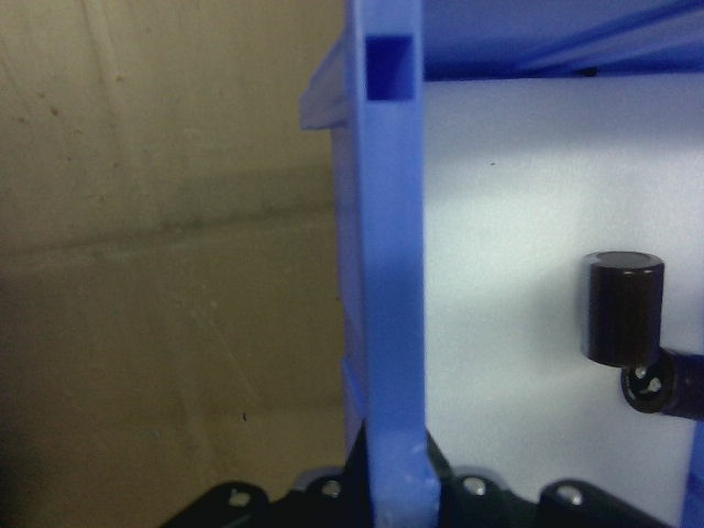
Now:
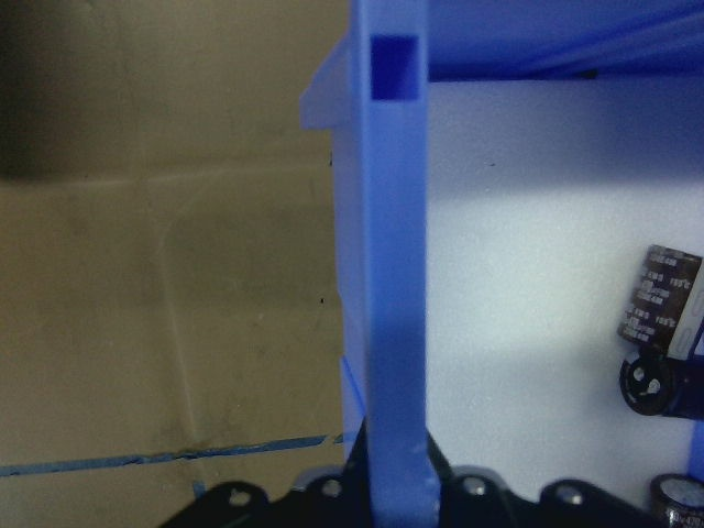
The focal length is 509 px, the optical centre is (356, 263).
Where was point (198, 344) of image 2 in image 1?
out of view
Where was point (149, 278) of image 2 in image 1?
out of view
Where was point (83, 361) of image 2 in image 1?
out of view
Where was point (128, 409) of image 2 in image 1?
out of view
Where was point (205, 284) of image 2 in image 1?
out of view
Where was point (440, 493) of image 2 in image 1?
on the gripper
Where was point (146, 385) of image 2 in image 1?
out of view
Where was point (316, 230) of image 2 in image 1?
out of view
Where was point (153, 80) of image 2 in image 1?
hidden
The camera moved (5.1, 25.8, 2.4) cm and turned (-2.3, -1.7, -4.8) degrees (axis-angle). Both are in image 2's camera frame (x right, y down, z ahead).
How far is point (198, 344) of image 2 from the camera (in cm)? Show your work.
Match in image 1: out of view, so can't triangulate
Estimated depth ≈ 39.7 cm
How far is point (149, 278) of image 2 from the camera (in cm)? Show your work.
Match in image 1: out of view, so can't triangulate
Estimated depth ≈ 37.8 cm
